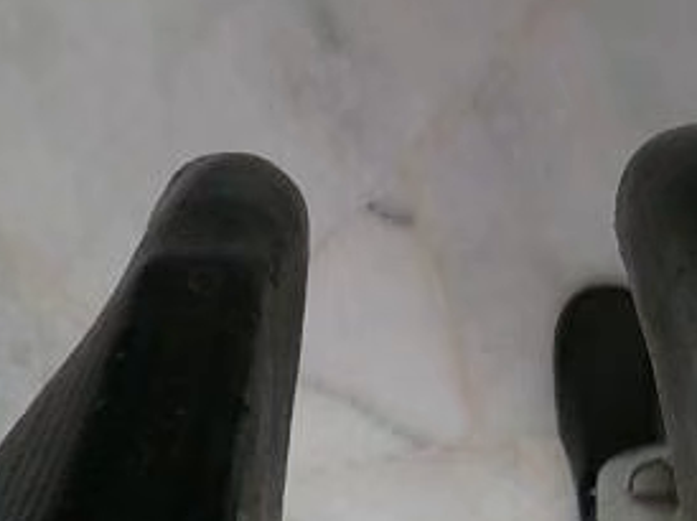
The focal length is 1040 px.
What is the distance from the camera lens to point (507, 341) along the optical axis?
64.4cm

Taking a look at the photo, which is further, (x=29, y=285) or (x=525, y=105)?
(x=29, y=285)

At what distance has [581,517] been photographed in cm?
63.4

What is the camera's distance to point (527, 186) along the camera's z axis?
634 millimetres

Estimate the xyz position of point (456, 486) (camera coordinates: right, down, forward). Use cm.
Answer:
(6.8, 13.9, 65.7)

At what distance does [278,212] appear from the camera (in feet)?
0.301

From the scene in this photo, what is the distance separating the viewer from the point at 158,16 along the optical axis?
2.205 ft

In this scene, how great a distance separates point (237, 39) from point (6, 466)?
0.619 m

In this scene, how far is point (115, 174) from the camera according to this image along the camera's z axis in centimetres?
68.6

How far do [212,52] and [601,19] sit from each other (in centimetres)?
24.8

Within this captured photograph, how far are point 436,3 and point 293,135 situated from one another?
123 millimetres

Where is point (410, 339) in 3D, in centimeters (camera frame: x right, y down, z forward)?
(4.0, 4.9, 65.6)

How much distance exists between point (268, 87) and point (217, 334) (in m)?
0.605

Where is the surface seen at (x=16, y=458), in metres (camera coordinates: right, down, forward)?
(-0.020, 0.012, 0.066)

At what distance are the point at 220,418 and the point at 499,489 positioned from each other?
2.007ft

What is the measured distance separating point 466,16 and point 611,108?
106 millimetres

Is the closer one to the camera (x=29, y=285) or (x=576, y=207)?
(x=576, y=207)

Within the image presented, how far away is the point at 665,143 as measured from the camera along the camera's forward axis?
0.339 feet

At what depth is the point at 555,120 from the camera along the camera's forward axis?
627mm

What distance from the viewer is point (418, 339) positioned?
2.147 ft
